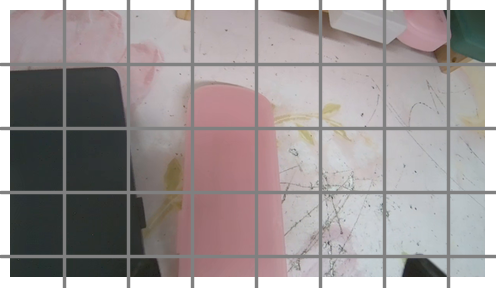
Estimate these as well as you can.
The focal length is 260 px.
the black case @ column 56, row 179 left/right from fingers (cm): left by 13
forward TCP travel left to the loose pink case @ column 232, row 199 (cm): 9
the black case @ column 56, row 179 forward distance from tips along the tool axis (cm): 6
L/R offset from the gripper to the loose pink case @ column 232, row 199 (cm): left by 4
